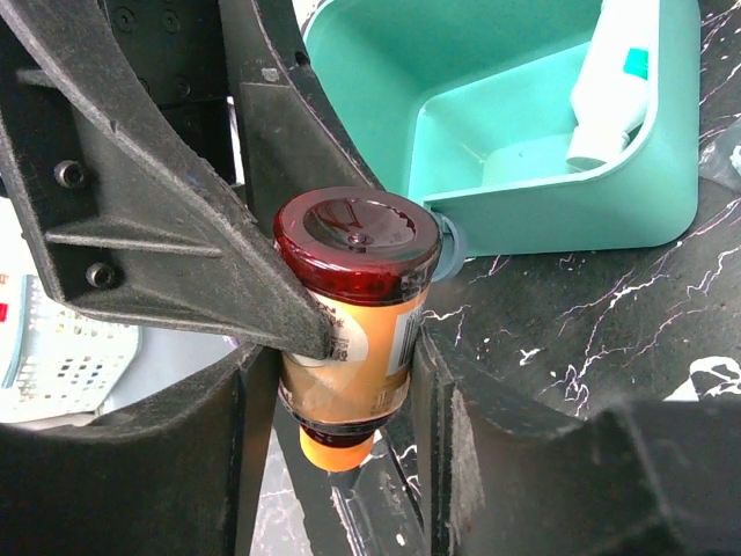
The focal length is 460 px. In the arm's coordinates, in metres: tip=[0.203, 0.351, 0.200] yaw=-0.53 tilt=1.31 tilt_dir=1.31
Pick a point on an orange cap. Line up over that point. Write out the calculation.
Orange cap: pixel (336, 460)
Where the gripper would land: (346, 333)
Offset right in the image ≈ -0.019 m
Offset up in the image ≈ -0.040 m
Image right, in the arm's axes = (cos(yaw), sin(yaw)) = (cos(-0.53), sin(-0.53)) = (0.863, -0.506)
Image up, in the arm's axes = (-sin(yaw), cos(yaw)) = (0.506, 0.863)
Move = offset right · image right + offset up · image up = -0.019 · (0.863, -0.506) + (-0.040) · (0.506, 0.863) = (-0.037, -0.025) m
Target = tip + move = (0.203, 0.351) + (-0.037, -0.025) = (0.166, 0.326) m
Length of the move = √((-0.037)² + (-0.025)²) = 0.045 m
Lined up to begin with (within 0.02 m)? 0.045 ≥ 0.02, so no
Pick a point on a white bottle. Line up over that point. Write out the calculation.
White bottle: pixel (610, 89)
Where the gripper would land: (346, 333)
Offset right in the image ≈ 0.067 m
Offset up in the image ≈ 0.141 m
Image right, in the arm's axes = (cos(yaw), sin(yaw)) = (cos(-0.53), sin(-0.53)) = (0.863, -0.506)
Image up, in the arm's axes = (-sin(yaw), cos(yaw)) = (0.506, 0.863)
Move = offset right · image right + offset up · image up = 0.067 · (0.863, -0.506) + 0.141 · (0.506, 0.863) = (0.129, 0.088) m
Target = tip + move = (0.203, 0.351) + (0.129, 0.088) = (0.332, 0.439) m
Length of the move = √(0.129² + 0.088²) = 0.156 m
Lined up to begin with (within 0.02 m)? 0.156 ≥ 0.02, so no
